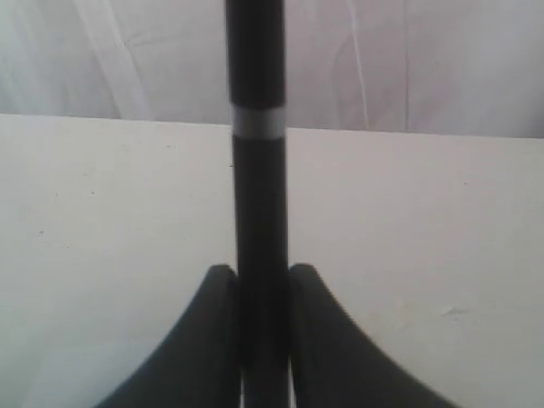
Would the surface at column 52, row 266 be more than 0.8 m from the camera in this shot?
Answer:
no
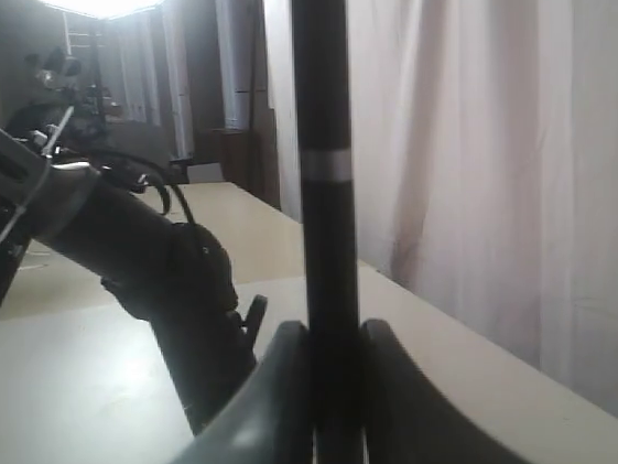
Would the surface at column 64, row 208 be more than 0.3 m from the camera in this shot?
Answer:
yes
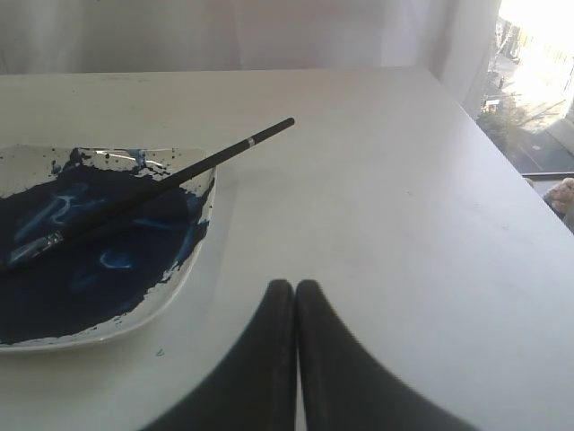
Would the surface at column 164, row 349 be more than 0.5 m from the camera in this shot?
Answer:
no
